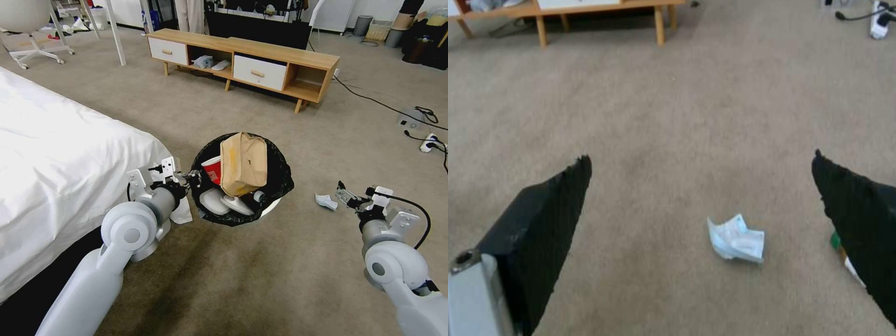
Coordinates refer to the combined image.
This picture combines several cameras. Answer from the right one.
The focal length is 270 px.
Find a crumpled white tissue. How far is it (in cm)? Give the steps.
Location: (736, 238)
Edge pixels: (708, 236), (765, 240)
Apparent span = √((765 − 708)² + (240 − 236)²) = 57 px
True span ≈ 11.7 cm
Depth = focal length × true span ÷ apparent span = 270 × 11.7 ÷ 57 = 55.4 cm
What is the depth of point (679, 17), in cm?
148.2
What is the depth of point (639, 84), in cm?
109.1
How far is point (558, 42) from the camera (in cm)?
153.0
